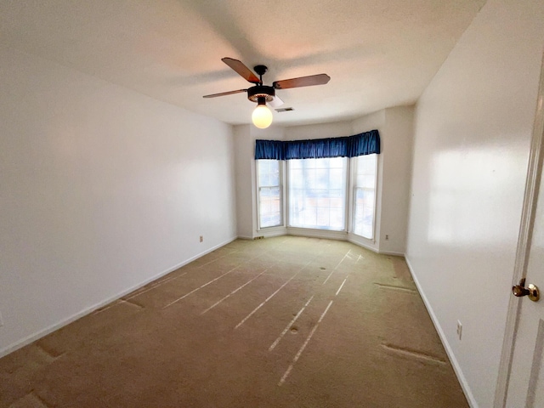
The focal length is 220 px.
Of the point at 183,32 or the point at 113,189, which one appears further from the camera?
the point at 113,189

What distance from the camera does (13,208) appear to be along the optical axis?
183 cm

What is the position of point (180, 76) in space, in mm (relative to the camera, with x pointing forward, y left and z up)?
(2350, 961, 1346)

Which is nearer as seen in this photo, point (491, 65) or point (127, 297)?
point (491, 65)

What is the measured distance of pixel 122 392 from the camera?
1.50 meters

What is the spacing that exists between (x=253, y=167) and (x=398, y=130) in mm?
2730

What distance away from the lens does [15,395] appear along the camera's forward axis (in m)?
1.48

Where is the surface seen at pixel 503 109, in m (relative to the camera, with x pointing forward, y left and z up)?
(1.14, -1.18, 0.48)

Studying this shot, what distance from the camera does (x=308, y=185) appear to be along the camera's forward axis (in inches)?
197

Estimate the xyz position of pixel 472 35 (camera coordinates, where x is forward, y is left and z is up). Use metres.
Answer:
(1.55, -1.39, 1.17)

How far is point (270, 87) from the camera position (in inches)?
84.0

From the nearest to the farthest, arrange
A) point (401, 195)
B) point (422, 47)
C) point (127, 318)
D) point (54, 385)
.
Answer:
point (54, 385)
point (422, 47)
point (127, 318)
point (401, 195)

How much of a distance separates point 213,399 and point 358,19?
8.90 feet

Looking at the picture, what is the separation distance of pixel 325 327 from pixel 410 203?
94.9 inches

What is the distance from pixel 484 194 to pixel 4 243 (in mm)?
3434

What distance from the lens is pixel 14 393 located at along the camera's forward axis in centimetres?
150

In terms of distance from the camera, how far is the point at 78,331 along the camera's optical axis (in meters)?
2.08

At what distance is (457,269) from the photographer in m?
1.65

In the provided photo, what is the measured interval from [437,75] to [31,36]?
3.55 m

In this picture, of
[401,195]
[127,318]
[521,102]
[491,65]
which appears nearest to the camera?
[521,102]

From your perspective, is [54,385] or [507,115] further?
[54,385]

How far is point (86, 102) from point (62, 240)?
140 centimetres

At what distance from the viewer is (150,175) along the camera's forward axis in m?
2.99
